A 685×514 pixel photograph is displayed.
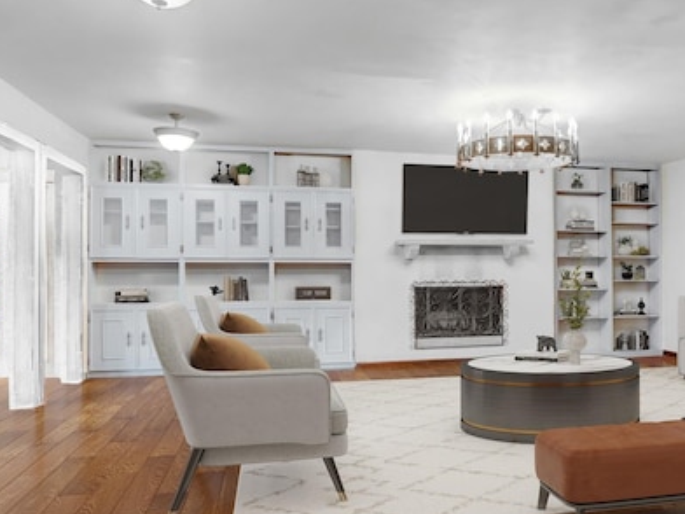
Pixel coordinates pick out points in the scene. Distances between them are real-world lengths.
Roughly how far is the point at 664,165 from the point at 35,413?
775 cm

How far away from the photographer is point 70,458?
163 inches

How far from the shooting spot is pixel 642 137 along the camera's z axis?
6.74 meters

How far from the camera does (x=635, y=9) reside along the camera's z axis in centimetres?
345

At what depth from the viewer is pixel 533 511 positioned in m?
2.91

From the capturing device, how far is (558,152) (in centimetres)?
500

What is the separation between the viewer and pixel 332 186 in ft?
26.7

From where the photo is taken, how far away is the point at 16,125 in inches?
221

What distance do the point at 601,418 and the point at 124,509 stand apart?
276 centimetres

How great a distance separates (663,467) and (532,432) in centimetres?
148

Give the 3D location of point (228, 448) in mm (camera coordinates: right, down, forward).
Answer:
(-511, 871, 3055)

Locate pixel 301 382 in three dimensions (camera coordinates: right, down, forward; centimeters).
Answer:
(-18, 56, 298)

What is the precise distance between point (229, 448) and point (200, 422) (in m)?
0.20

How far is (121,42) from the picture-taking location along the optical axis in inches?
172

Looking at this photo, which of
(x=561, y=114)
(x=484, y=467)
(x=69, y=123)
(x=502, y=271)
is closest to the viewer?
(x=484, y=467)

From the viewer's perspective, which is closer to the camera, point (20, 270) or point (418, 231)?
point (20, 270)

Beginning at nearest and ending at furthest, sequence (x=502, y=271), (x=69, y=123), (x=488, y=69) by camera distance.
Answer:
(x=488, y=69) → (x=69, y=123) → (x=502, y=271)

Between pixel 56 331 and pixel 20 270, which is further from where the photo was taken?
pixel 56 331

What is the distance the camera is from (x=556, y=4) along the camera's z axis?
3.42 m

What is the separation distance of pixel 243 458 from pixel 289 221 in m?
4.87

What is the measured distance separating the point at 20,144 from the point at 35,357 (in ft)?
5.73

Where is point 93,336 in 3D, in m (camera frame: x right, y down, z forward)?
(-2.63, 0.86, 7.42)

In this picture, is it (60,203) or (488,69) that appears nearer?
(488,69)
